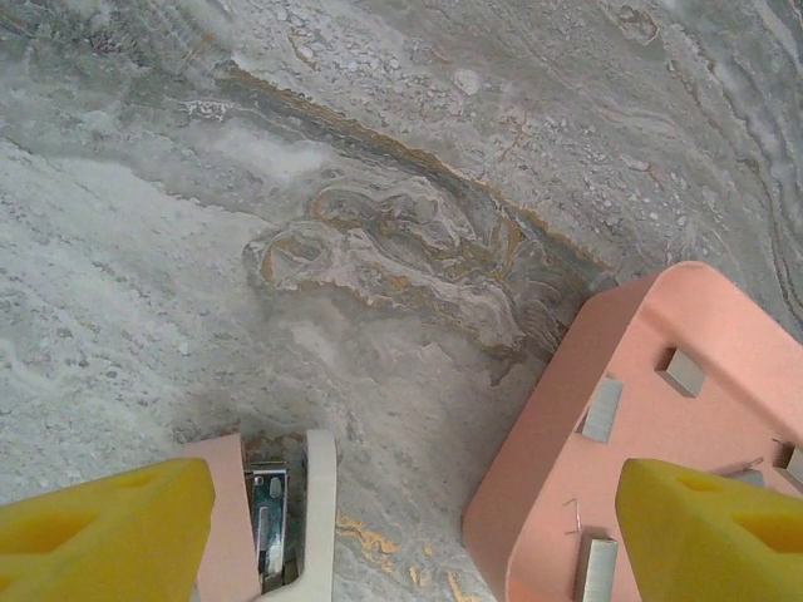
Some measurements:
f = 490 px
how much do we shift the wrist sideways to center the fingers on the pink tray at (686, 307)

Right: 0.102 m

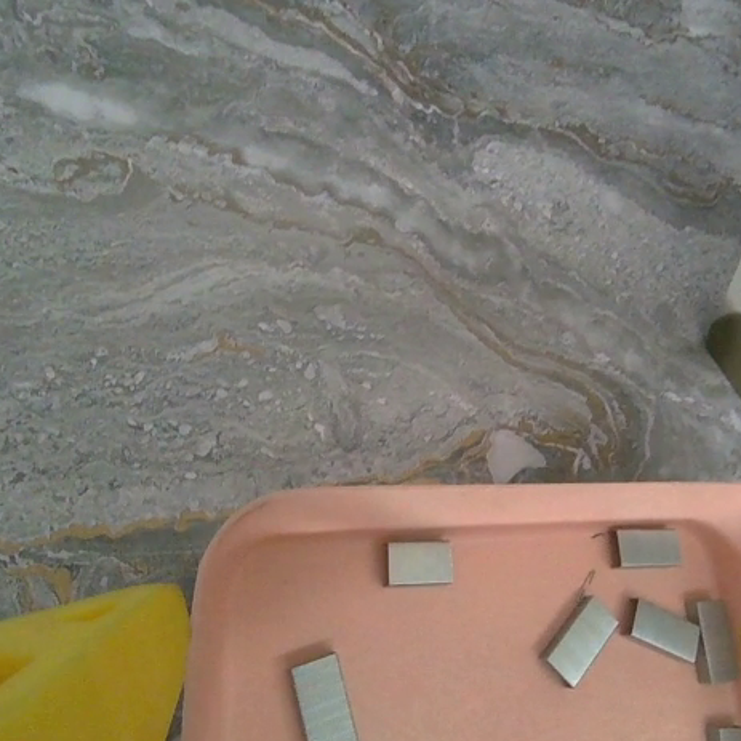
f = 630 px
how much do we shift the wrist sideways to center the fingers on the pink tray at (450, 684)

Left: 0.004 m

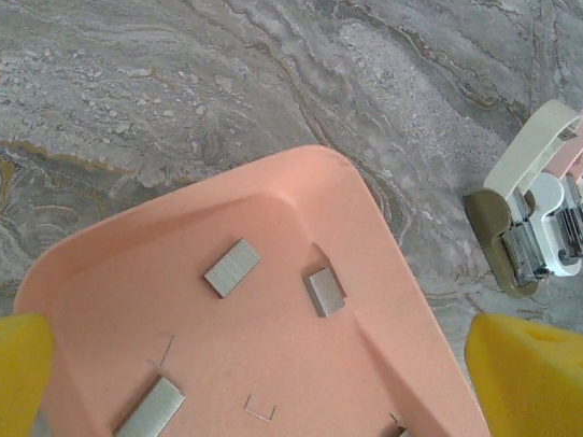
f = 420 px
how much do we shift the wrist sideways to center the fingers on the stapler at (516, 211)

Right: 0.147 m

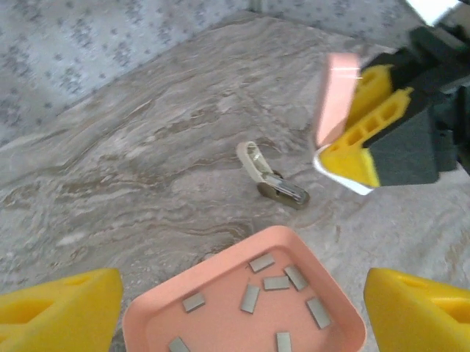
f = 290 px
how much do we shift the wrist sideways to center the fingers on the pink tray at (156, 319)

Left: 0.085 m

